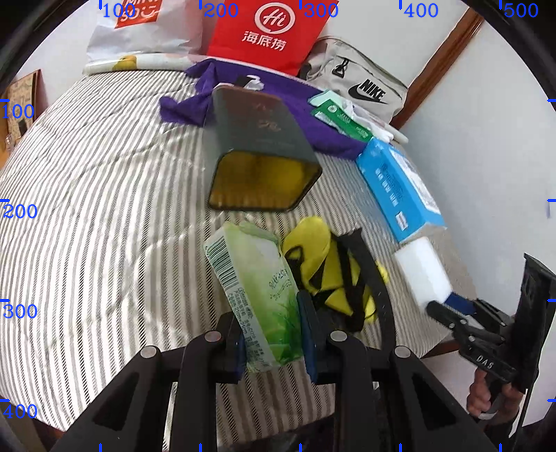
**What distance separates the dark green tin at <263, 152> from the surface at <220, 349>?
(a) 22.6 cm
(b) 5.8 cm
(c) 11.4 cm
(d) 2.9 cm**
(c)

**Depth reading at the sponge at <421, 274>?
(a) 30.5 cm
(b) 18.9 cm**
(b)

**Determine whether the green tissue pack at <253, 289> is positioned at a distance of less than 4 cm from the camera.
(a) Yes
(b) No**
(b)

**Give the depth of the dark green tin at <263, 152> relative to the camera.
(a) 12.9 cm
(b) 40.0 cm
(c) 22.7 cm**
(a)

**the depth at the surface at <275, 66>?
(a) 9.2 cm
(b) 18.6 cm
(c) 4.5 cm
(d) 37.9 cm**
(d)

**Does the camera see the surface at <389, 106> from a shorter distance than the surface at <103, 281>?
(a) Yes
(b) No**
(b)

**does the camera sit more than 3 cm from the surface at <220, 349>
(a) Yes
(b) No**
(a)

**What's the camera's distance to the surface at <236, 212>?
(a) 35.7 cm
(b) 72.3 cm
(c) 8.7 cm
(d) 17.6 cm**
(d)

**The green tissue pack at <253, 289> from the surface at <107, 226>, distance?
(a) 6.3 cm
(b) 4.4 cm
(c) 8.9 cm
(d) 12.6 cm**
(d)

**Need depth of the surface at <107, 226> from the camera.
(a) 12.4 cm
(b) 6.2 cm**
(a)

